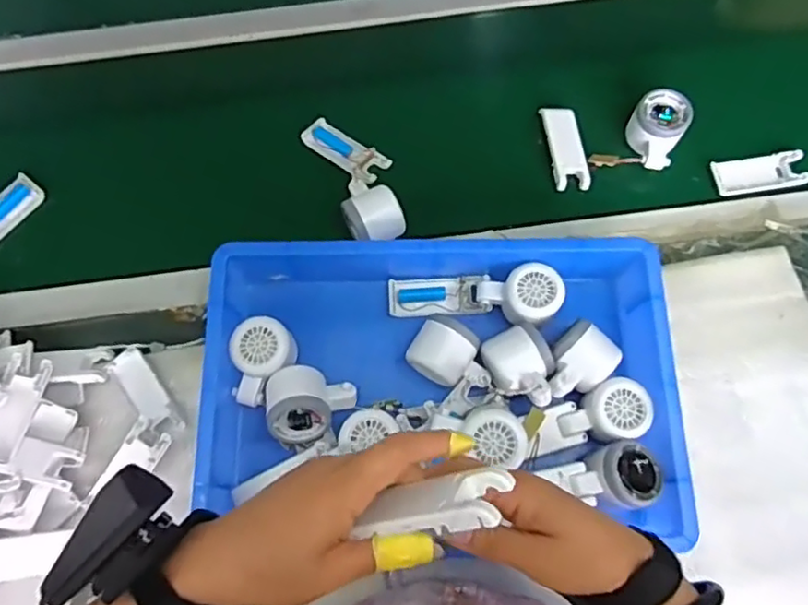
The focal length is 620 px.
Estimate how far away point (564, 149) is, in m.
0.695
